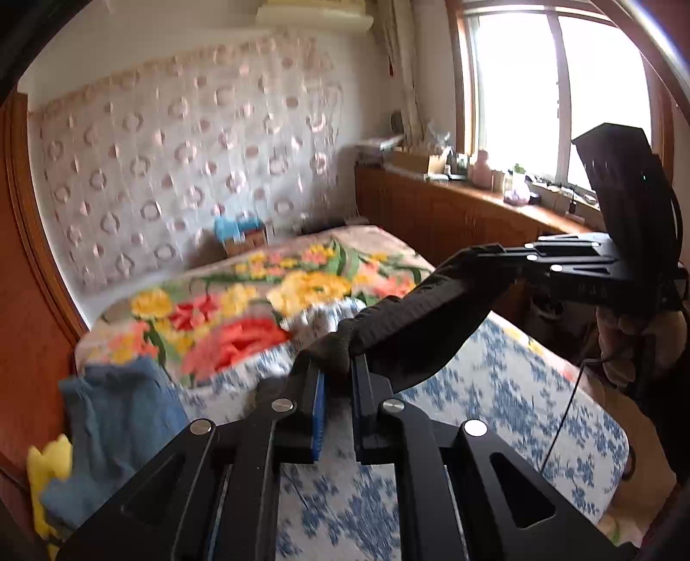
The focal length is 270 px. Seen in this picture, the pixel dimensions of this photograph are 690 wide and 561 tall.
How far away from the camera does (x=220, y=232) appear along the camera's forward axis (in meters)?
1.635

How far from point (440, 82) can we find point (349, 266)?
154.0 cm

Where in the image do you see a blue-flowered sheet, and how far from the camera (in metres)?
(495, 396), 0.291 metres

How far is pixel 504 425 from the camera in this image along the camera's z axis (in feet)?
0.829

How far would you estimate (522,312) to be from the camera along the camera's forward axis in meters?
1.235

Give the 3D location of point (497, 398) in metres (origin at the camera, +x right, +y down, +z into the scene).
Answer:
(0.210, 0.143, 0.288)

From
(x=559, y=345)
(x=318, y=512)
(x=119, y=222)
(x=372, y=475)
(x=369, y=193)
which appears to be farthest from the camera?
(x=369, y=193)

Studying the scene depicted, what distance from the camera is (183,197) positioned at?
1.461m

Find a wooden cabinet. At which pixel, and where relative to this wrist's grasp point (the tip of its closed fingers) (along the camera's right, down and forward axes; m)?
(452,211), offset (0.655, -0.491, 1.260)

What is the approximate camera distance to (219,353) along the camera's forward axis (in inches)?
27.19

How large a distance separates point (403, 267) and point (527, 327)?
860 millimetres

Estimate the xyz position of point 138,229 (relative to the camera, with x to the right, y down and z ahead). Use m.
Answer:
(-1.334, -0.406, 1.369)

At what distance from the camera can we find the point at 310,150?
1717 mm

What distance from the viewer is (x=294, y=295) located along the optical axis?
92.7 cm

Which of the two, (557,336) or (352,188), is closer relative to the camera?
(557,336)

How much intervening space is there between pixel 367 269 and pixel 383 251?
16.8cm

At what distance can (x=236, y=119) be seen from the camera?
1388 mm

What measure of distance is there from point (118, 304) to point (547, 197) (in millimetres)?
2234

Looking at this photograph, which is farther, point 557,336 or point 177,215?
point 177,215
